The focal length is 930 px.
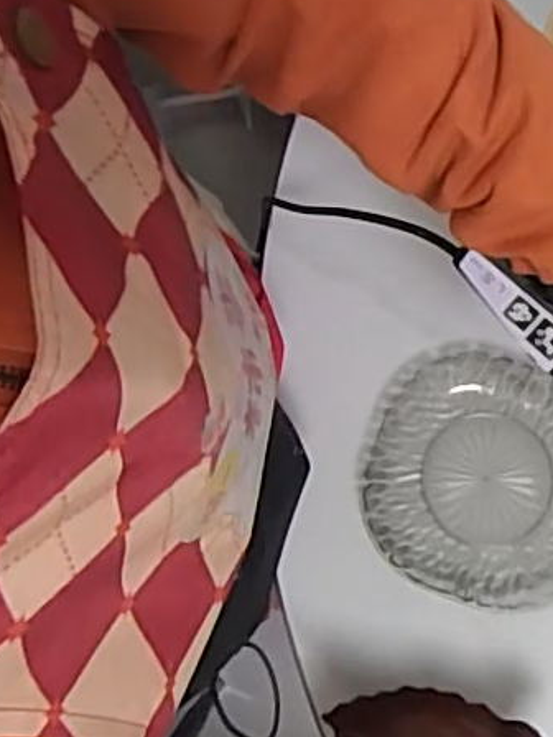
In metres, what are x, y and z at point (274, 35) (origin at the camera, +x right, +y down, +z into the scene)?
(0.000, -0.119, 0.330)

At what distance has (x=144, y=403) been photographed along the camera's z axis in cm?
26.7

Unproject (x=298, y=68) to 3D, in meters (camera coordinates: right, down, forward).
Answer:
(0.009, -0.112, 0.344)

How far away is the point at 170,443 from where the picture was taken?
0.952 ft

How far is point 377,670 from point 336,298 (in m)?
0.23

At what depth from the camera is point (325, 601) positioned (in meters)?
0.58

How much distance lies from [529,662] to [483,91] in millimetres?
355

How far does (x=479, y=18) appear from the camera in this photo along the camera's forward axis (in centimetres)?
32.9

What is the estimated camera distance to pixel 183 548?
348 millimetres

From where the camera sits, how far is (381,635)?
0.57 m

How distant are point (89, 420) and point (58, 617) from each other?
7.2cm

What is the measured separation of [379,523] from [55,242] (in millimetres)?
386

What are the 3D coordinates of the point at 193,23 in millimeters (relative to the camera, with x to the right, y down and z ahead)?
(-27, -117, 317)

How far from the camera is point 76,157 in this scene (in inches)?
10.16

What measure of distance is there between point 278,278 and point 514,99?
0.30m

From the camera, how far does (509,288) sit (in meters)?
0.40

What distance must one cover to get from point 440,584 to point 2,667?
1.105ft

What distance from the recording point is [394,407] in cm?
58.3
